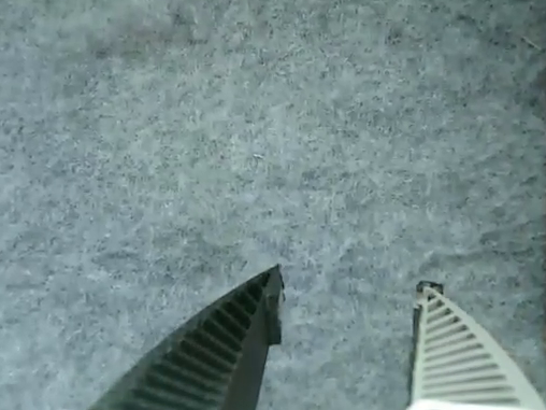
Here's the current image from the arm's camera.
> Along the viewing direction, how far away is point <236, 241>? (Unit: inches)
6.1 inches.
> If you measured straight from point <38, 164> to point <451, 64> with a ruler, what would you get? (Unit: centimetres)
14.7 centimetres.
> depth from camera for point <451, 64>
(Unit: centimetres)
16.2 centimetres.
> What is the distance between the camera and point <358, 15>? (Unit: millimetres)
172 millimetres.
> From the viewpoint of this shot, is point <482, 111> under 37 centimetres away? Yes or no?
Yes.
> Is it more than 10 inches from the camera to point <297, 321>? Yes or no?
No.
